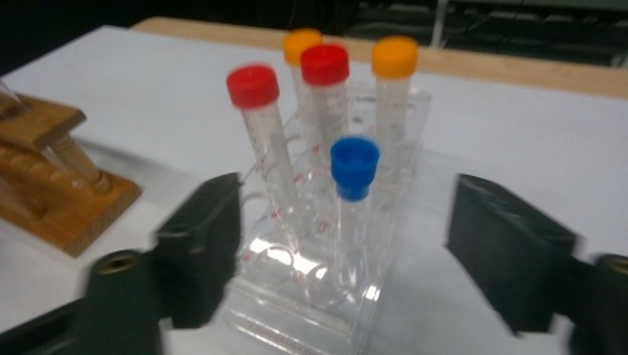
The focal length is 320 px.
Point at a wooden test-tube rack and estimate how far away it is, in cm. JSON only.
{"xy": [64, 198], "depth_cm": 25.5}
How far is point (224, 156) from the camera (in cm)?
29.2
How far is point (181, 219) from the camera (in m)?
0.069
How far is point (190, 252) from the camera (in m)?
0.065
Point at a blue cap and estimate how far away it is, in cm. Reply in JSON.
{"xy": [354, 150], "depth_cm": 10.8}
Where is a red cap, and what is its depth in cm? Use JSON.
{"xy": [252, 80], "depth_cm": 12.8}
